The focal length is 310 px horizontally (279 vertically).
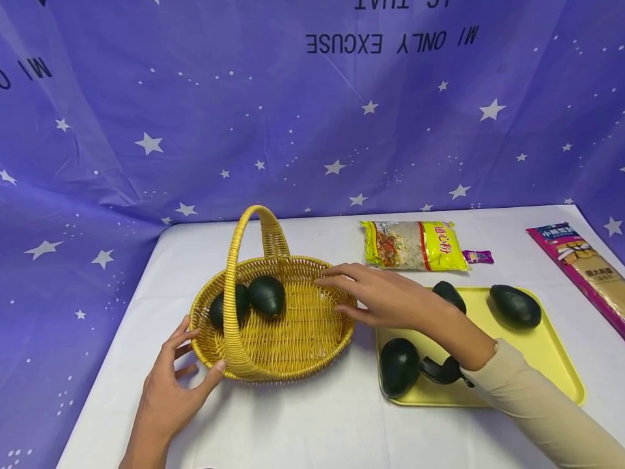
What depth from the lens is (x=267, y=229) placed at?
0.510 meters

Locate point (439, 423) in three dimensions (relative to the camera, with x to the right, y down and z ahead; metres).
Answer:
(0.186, 0.307, 0.436)

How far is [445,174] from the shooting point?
2.207 ft

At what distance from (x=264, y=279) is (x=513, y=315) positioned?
43.2 cm

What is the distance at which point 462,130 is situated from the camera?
59.6 centimetres

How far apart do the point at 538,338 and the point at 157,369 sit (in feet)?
1.937

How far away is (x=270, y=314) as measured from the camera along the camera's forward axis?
1.726 ft

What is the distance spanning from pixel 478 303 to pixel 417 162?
34.0 centimetres

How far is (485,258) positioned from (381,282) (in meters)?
0.357

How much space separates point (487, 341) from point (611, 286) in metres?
0.399

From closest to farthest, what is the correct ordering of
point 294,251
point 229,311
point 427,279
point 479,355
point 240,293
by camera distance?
point 229,311
point 479,355
point 240,293
point 427,279
point 294,251

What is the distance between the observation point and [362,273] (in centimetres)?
41.7

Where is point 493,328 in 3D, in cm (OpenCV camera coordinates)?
(31.3, 18.1, 51.2)

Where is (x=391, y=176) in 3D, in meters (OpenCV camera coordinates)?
(0.177, -0.144, 0.672)

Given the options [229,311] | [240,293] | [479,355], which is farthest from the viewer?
[240,293]

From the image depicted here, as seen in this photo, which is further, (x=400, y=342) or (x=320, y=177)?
(x=320, y=177)

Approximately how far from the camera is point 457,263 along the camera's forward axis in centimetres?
59.8

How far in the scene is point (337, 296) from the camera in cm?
57.4

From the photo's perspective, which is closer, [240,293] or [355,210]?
[240,293]

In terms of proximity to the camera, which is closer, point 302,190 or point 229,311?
point 229,311

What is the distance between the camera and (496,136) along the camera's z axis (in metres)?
0.600

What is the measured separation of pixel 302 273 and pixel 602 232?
2.210ft

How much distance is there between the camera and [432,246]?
608 millimetres
